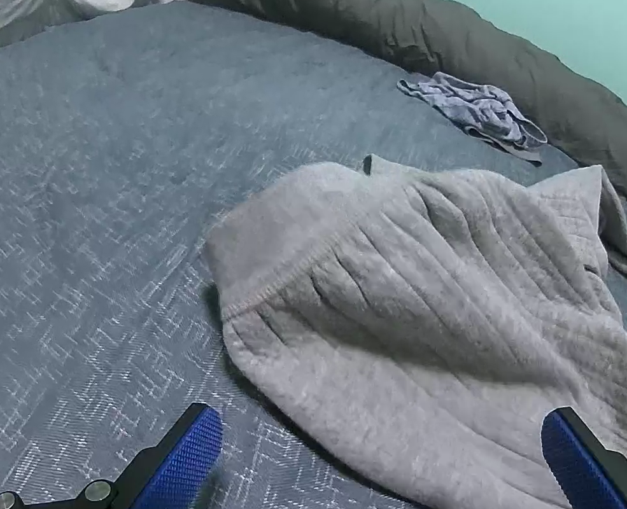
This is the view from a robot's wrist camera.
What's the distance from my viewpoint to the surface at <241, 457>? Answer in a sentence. From where the picture was taken, the surface at <241, 457> is about 0.164 meters away.
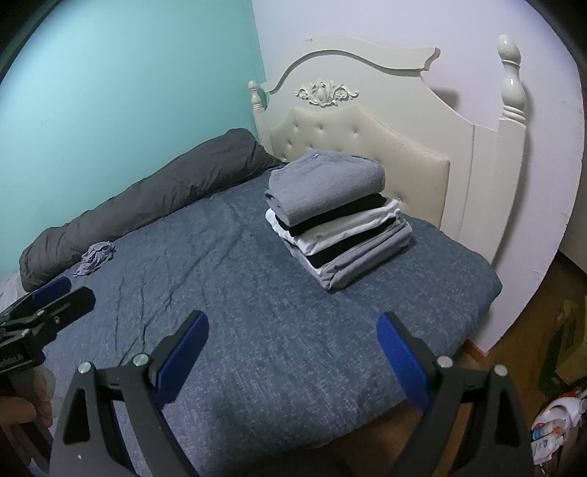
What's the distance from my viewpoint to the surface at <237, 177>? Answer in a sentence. From where the picture was taken, the surface at <237, 177> is about 1.109 meters away.
